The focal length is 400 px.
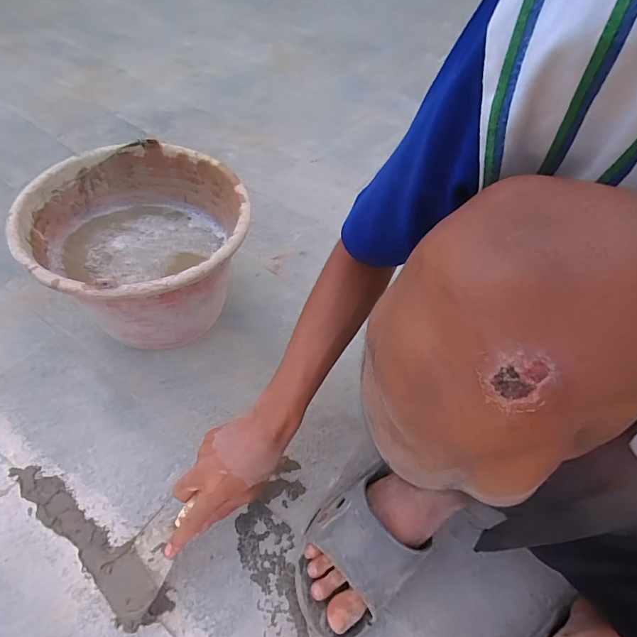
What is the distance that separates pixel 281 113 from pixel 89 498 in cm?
98.3

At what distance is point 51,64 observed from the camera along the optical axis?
1.089 m

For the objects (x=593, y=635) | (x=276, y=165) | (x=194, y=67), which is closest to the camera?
(x=593, y=635)

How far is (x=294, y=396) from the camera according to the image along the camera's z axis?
407 mm

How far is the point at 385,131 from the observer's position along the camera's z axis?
3.458ft

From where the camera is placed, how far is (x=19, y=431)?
1.635 ft

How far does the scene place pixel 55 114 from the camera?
945mm

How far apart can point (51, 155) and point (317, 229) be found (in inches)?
24.74

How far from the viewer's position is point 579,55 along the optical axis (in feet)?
0.487

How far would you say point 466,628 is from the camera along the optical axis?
1.468 ft

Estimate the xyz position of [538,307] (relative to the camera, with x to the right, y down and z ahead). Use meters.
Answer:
(0.067, -0.004, 0.126)

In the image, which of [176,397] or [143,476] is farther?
[176,397]

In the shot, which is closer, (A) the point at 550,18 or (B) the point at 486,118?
(A) the point at 550,18

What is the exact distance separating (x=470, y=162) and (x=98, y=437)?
53.1 centimetres

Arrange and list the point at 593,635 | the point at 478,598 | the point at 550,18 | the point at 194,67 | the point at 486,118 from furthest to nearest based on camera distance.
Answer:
the point at 194,67
the point at 478,598
the point at 593,635
the point at 486,118
the point at 550,18

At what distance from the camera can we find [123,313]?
482 mm

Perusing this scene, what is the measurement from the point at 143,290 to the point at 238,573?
33.1 cm

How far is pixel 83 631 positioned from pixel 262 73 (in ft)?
4.337

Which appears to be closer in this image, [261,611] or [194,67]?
[261,611]

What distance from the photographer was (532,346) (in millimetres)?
126

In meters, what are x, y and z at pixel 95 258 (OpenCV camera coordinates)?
(-0.307, -0.083, 0.528)

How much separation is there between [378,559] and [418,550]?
0.150 feet

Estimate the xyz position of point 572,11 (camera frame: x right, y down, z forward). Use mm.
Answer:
(90, -110, 144)
